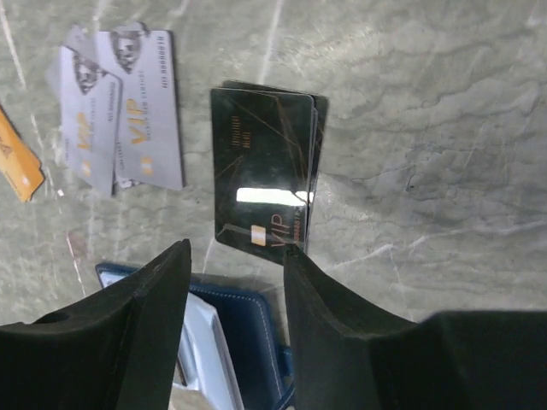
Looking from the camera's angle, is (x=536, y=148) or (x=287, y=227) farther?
(x=287, y=227)

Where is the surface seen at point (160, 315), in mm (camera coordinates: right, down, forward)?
(-28, 27, 90)

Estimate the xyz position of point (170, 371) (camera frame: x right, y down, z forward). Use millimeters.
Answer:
(-29, 47, 101)

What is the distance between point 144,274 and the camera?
0.104 m

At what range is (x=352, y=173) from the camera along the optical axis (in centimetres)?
16.4

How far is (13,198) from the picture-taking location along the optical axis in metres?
0.320

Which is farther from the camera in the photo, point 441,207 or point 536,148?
point 441,207

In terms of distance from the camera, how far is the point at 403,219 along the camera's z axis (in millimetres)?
162

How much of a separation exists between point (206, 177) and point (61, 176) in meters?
0.140

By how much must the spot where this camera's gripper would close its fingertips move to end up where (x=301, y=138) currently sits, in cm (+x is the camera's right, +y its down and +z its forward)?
(2.8, -4.8, 1.9)

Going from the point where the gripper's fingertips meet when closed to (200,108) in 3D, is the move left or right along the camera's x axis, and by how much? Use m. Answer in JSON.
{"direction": "left", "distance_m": 0.022}

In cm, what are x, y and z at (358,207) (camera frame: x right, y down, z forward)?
(3.8, 0.1, 16.9)

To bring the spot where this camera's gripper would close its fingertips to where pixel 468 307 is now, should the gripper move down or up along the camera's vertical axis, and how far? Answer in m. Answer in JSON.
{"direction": "down", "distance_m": 0.026}

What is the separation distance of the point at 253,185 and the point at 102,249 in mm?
162

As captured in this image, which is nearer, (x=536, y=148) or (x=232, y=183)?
(x=536, y=148)

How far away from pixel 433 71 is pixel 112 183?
0.653ft

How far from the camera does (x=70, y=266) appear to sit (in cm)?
31.7

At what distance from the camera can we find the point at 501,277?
15.2 centimetres

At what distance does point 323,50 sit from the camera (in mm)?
150

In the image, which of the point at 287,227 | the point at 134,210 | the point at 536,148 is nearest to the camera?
the point at 536,148

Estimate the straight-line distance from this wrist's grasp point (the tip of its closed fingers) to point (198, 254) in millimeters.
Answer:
89

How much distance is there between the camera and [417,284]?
170mm

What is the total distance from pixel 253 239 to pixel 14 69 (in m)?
0.212

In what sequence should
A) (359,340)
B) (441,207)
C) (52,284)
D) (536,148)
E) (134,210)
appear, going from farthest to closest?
(52,284) → (134,210) → (441,207) → (536,148) → (359,340)

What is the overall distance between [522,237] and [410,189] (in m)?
0.043

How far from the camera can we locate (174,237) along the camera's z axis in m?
0.236

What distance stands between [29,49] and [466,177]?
26.7 cm
